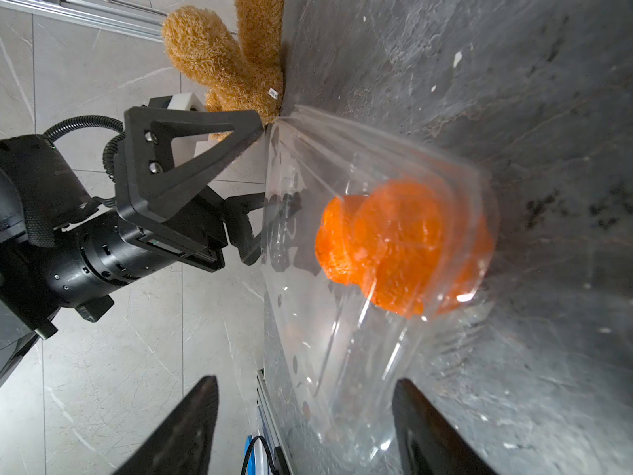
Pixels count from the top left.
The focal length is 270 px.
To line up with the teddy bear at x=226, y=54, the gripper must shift left.
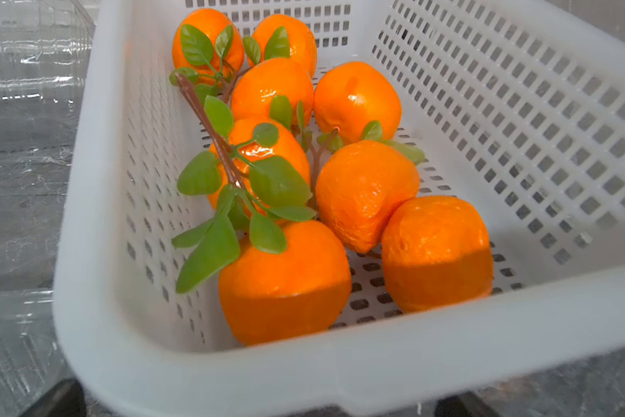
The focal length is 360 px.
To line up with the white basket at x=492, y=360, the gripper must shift right.
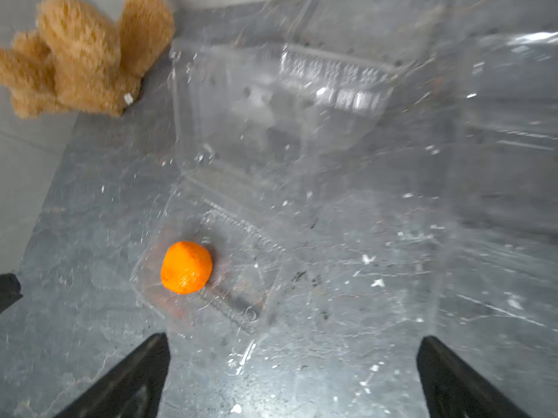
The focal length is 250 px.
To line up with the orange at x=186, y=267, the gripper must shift left.
